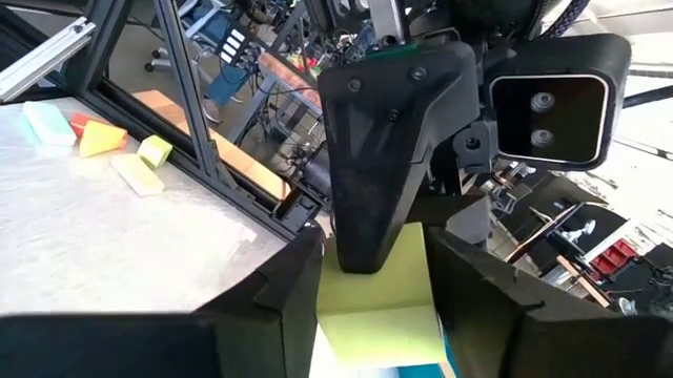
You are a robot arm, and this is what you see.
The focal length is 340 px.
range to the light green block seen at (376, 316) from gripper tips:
24 millimeters
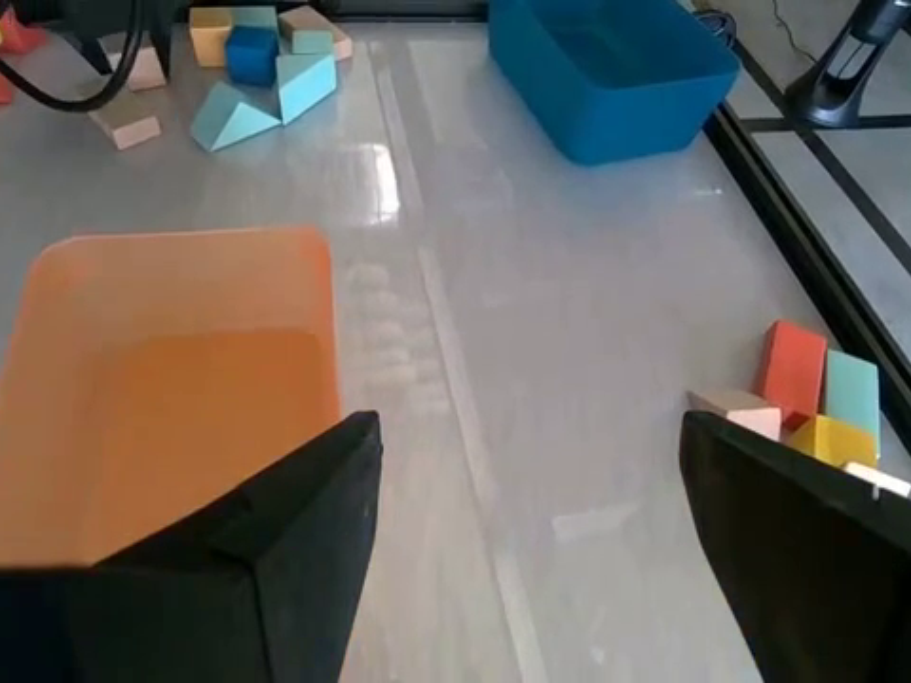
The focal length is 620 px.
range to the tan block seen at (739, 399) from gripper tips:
251 millimeters
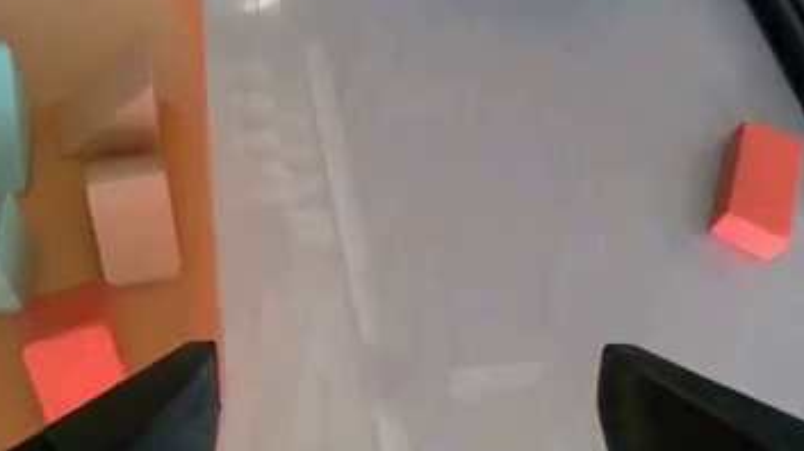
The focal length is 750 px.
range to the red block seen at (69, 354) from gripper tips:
172 millimeters
